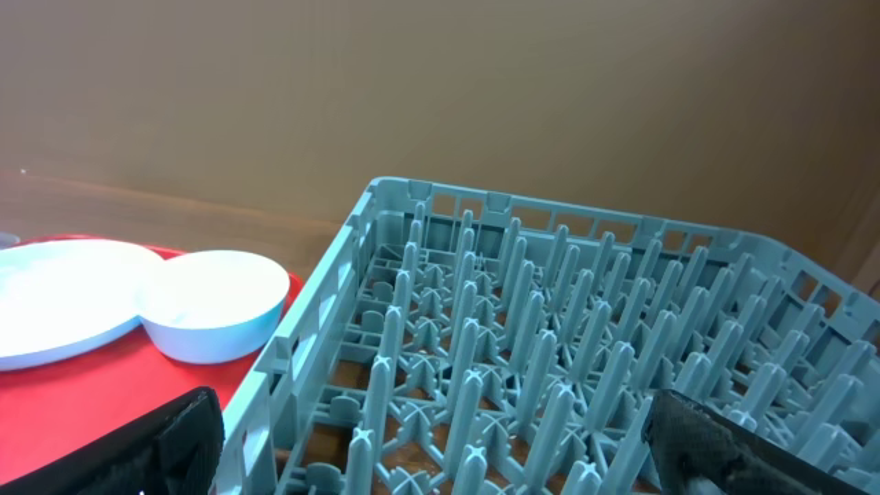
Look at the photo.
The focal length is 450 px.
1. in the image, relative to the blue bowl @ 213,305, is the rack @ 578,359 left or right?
right
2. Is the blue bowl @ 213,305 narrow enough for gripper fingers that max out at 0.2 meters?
Yep.
